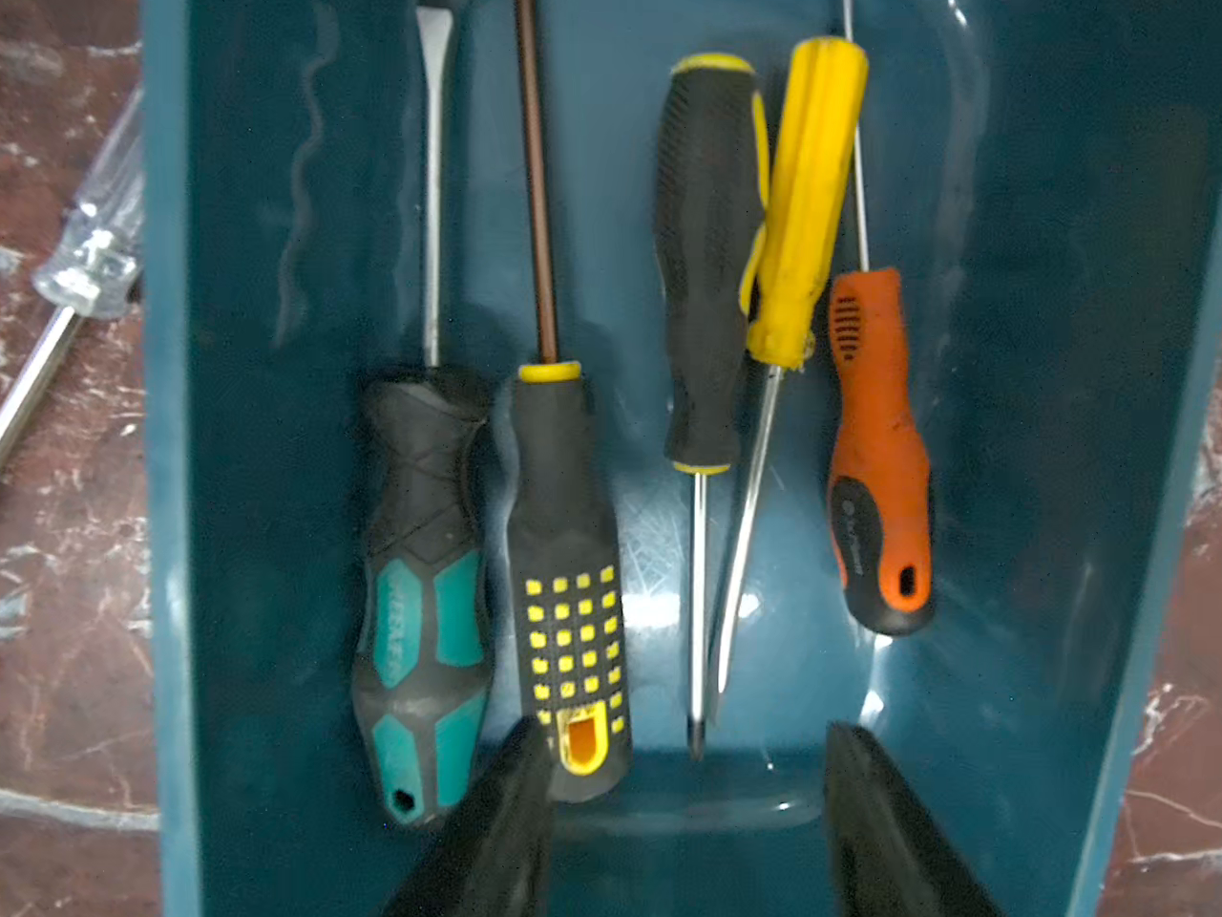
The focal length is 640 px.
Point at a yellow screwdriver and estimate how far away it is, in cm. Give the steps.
Position in the image: (828, 77)
Edges: (716, 692), (834, 38)
Apparent span = √((834 - 716)² + (692 - 38)²) = 665 px
Actual span ≈ 15.4 cm
Distance from the camera = focal length · actual span / apparent span = 640 · 15.4 / 665 = 14.8 cm
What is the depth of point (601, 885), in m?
0.160
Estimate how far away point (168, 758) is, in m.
0.096
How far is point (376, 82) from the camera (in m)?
0.128
